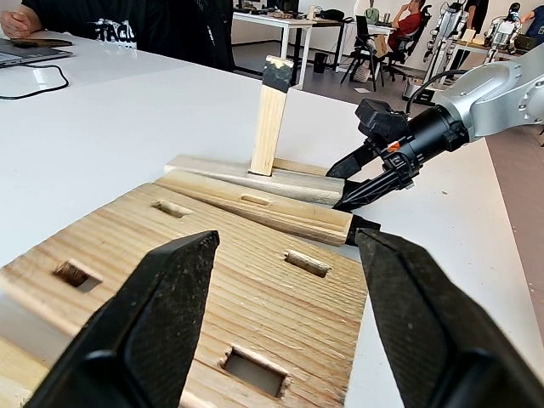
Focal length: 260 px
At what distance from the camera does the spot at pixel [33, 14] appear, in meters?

0.819m.

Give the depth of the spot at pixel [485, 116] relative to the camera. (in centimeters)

24.2cm.

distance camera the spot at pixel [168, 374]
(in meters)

0.064m.

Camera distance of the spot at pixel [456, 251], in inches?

11.1in.

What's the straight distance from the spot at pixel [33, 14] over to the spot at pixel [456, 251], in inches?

53.1in.

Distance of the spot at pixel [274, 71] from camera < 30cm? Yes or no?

Yes.

